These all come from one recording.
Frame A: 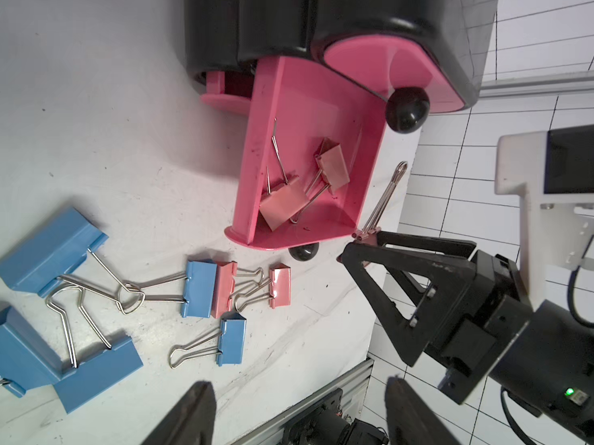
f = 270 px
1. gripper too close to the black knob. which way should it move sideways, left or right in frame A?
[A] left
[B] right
A
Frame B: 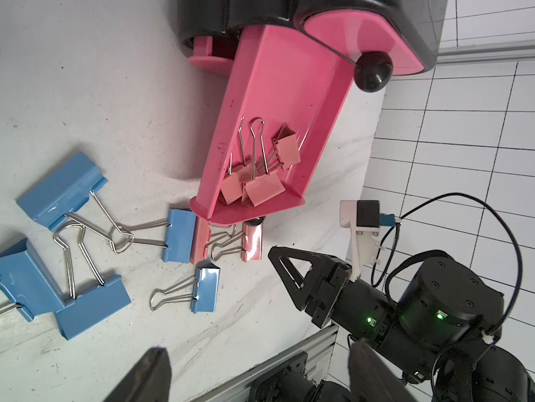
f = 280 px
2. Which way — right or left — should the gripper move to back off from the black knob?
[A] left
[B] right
A
